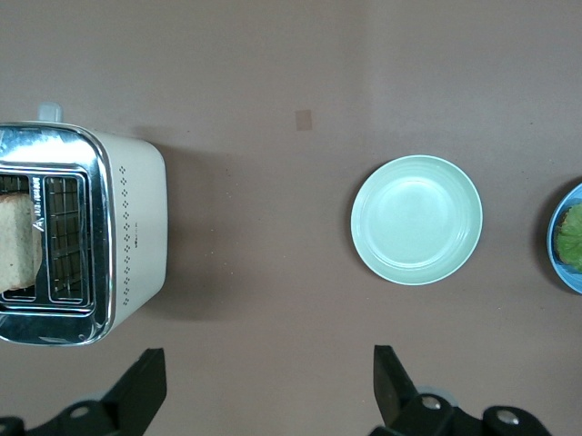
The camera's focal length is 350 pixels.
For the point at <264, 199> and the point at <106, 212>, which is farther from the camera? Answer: My answer is the point at <264, 199>.
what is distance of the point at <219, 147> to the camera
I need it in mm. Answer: The depth is 542 millimetres.
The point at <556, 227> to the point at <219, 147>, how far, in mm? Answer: roughly 528 millimetres
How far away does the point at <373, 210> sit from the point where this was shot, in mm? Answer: About 539 millimetres from the camera.
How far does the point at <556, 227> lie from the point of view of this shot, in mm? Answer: Somewhere near 530 millimetres.
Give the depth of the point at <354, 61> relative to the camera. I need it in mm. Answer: Estimated at 523 millimetres.
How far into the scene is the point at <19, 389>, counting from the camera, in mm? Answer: Estimated at 600 millimetres.
